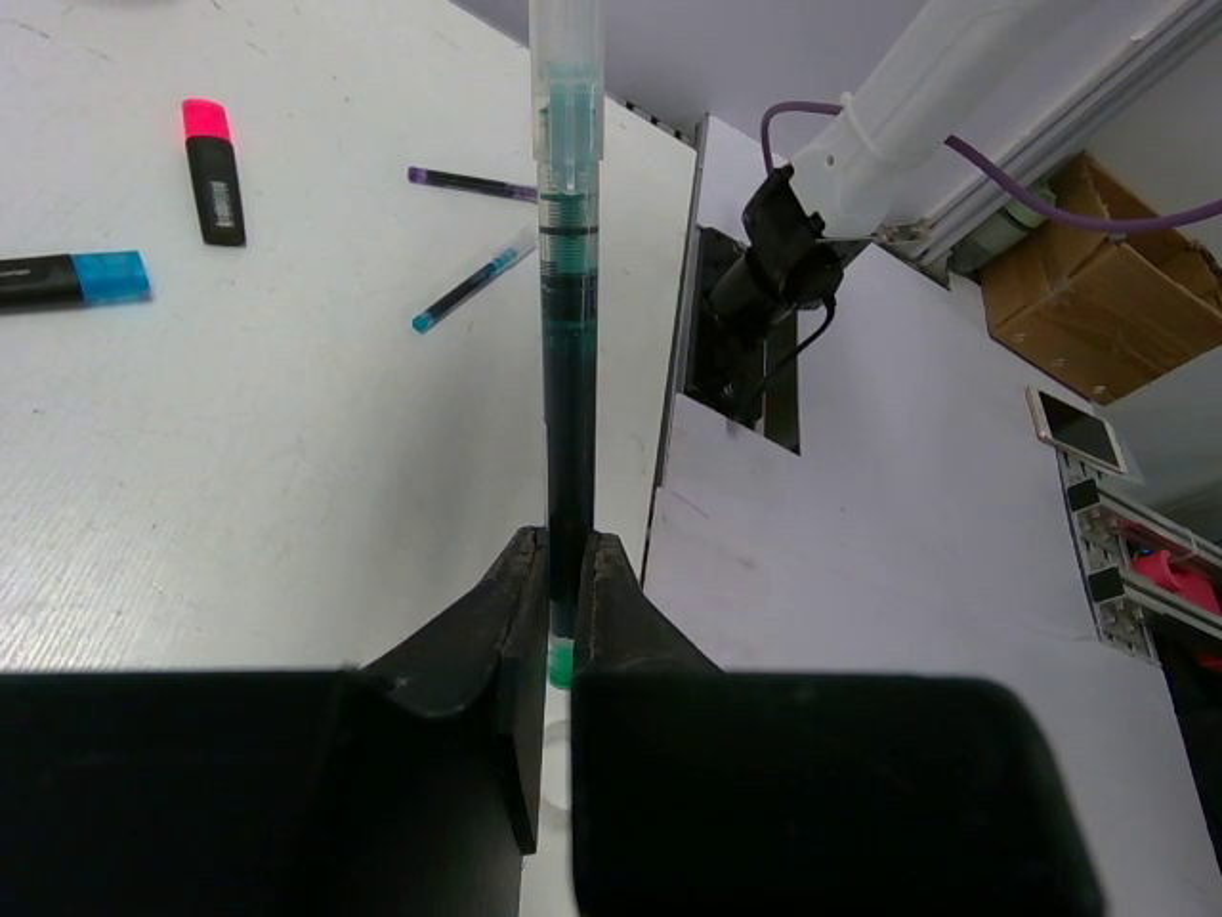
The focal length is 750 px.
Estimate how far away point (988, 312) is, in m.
0.908
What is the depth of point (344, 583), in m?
0.398
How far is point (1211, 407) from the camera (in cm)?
111.3
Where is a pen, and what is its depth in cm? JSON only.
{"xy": [520, 247], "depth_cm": 57.2}
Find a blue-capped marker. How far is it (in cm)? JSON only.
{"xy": [107, 276], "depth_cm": 39.5}
